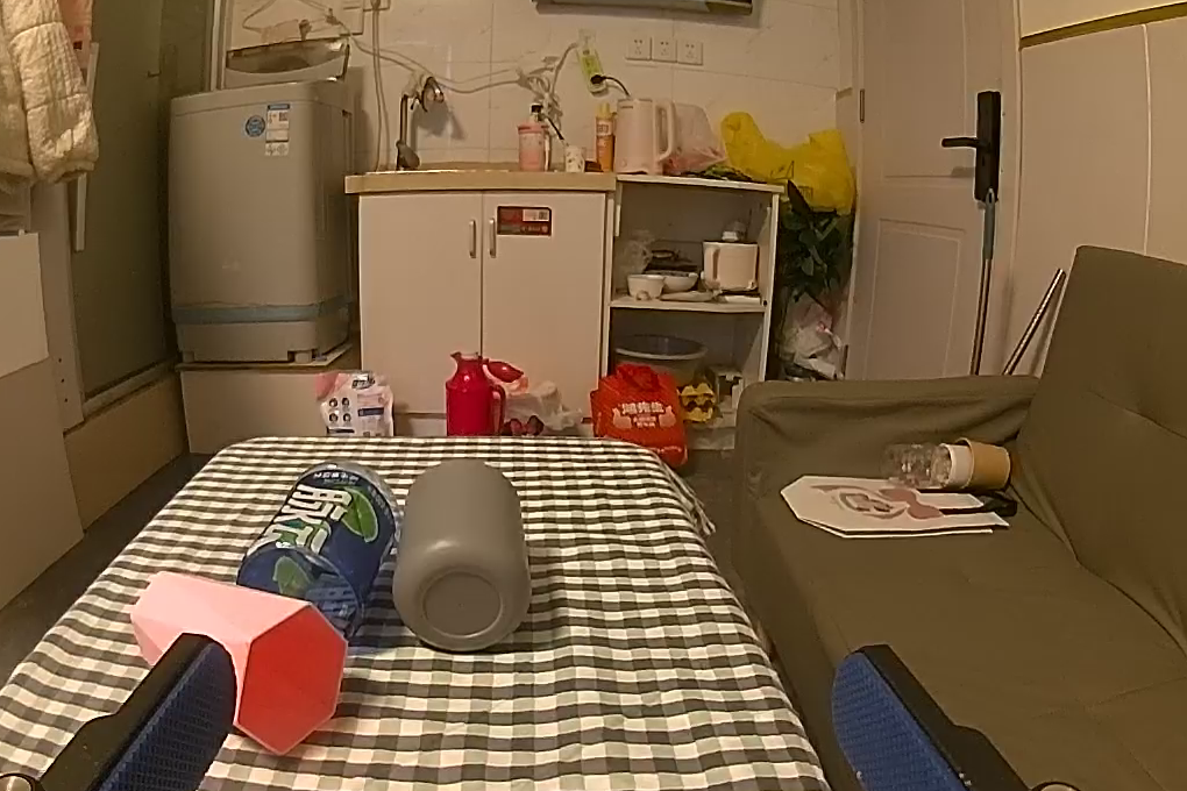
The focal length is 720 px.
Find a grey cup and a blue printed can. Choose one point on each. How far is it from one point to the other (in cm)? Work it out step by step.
Grey cup: at (460, 556), depth: about 33.7 cm
Blue printed can: at (321, 544), depth: about 33.0 cm
Gap in the image plane: about 6.6 cm
Depth gap = 33.7 - 33.0 = 0.7 cm
Straight-line distance = sqrt(gap in the image plane^2 + depth gap^2) = sqrt(6.6^2 + 0.7^2) = 6.6 cm
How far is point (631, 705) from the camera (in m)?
0.316
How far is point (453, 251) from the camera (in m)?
1.940
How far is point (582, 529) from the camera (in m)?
0.489
